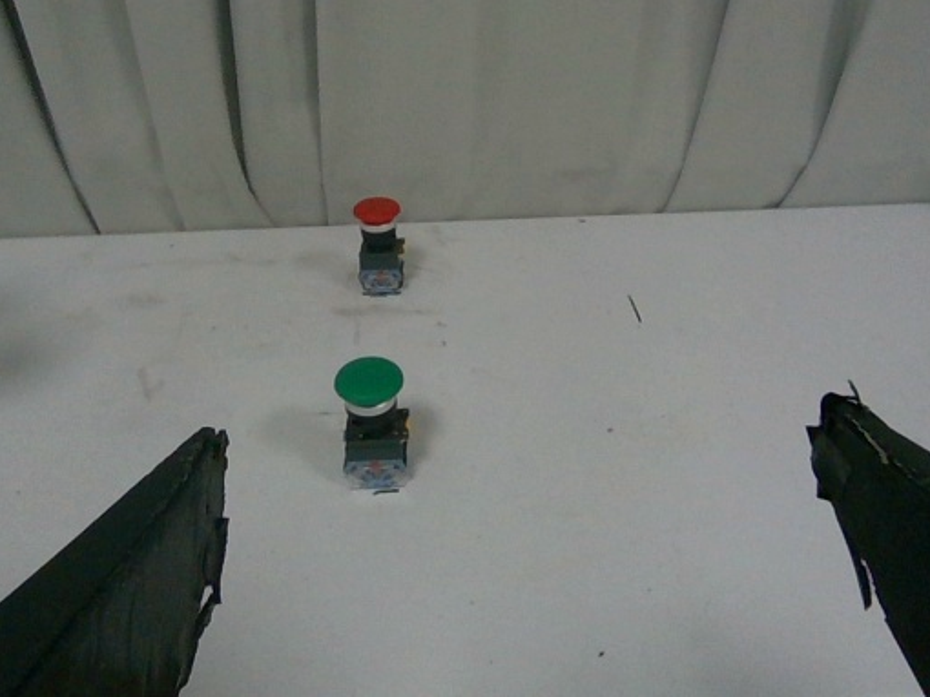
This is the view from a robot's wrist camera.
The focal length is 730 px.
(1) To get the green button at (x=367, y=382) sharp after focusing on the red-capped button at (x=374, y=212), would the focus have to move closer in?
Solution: Yes
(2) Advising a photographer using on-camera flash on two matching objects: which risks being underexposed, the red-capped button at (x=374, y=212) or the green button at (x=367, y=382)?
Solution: The red-capped button
